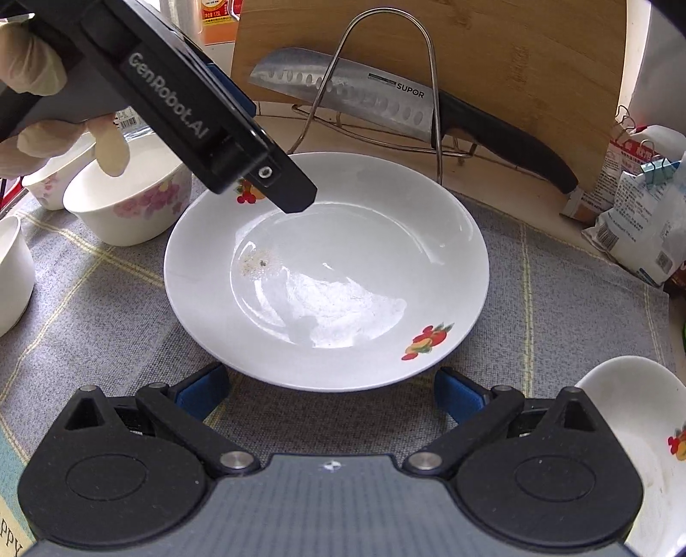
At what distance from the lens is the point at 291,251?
0.646 ft

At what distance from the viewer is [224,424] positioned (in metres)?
0.134

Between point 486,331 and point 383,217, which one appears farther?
point 383,217

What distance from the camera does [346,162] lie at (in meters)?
0.224

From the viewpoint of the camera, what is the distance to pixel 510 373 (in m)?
0.153

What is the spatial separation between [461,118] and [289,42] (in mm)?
166

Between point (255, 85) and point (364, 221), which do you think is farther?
point (255, 85)

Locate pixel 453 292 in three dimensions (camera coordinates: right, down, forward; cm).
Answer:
(6.3, 0.0, 15.9)

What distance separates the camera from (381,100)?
22.0 centimetres

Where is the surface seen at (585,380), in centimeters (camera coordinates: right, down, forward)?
(11.6, 4.0, 10.8)

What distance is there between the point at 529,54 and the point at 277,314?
27.3cm

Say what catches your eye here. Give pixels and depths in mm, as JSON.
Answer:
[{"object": "grey mat", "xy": [558, 309], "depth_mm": 180}, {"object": "plate", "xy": [326, 274], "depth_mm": 186}]

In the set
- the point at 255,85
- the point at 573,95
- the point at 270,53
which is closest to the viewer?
the point at 573,95

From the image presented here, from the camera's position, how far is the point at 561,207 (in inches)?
10.10

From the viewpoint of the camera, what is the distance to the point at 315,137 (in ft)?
1.024

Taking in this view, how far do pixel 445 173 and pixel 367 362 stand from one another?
22.5 cm

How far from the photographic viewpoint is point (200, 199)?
188 mm

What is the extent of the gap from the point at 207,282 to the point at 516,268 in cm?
20.4
